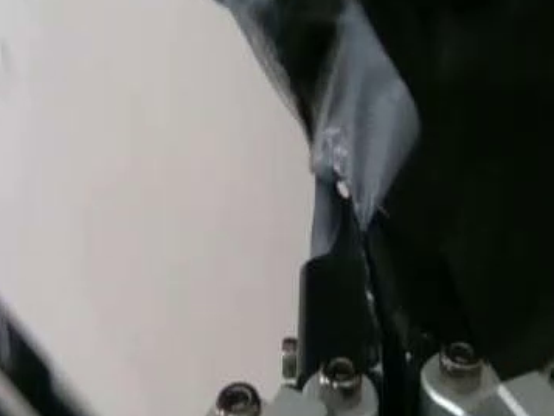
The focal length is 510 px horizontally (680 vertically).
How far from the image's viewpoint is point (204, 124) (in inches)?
18.04

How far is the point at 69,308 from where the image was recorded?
68.1cm

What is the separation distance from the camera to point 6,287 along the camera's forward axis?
2.396 ft

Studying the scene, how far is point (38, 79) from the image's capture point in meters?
0.537

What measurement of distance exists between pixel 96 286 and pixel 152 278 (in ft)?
0.325

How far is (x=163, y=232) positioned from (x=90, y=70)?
5.38 inches

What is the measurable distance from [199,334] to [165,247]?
87 millimetres

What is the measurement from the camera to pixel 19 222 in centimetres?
65.3

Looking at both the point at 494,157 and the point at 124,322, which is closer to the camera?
the point at 494,157

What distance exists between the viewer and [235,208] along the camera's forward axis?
1.568 ft

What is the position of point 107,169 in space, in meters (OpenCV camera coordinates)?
(-0.176, -0.029, 0.540)

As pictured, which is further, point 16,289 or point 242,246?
point 16,289

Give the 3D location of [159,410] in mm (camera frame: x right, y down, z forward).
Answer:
(-156, 202, 676)

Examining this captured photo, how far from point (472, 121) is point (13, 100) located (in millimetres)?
485

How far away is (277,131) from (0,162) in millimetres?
383

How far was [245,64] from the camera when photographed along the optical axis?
0.414 m

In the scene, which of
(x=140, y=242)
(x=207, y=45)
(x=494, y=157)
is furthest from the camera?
(x=140, y=242)

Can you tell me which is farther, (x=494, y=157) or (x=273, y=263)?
(x=273, y=263)

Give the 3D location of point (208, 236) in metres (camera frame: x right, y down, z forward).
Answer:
(-0.067, 0.022, 0.509)

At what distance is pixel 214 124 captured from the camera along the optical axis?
45.2 centimetres

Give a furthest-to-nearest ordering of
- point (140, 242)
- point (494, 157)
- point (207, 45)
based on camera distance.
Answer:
point (140, 242)
point (207, 45)
point (494, 157)

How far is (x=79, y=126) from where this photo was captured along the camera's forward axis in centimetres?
53.4

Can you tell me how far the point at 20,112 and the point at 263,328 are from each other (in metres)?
0.316
